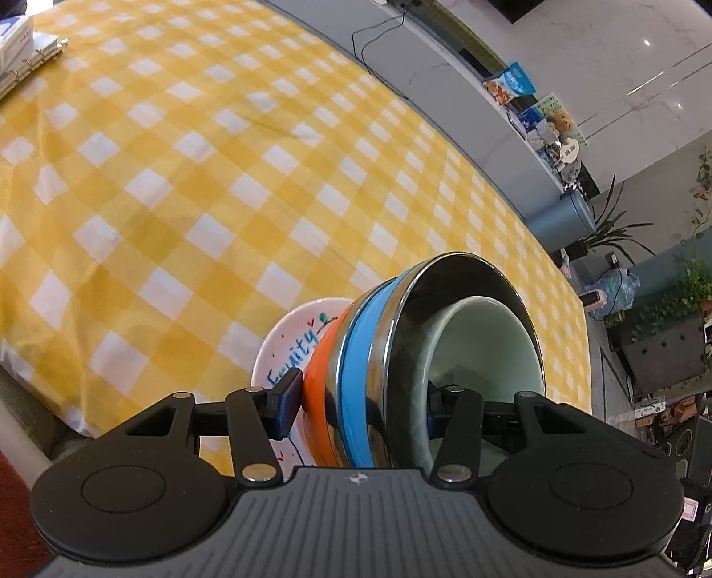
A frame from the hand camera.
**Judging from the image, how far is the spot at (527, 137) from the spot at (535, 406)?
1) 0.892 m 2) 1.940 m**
2)

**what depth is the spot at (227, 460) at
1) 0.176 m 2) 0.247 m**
1)

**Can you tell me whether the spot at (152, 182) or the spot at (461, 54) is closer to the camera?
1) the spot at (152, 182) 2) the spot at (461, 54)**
1)

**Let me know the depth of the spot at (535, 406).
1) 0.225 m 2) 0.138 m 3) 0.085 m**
3)

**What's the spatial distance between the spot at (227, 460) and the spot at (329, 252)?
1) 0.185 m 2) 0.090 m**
1)

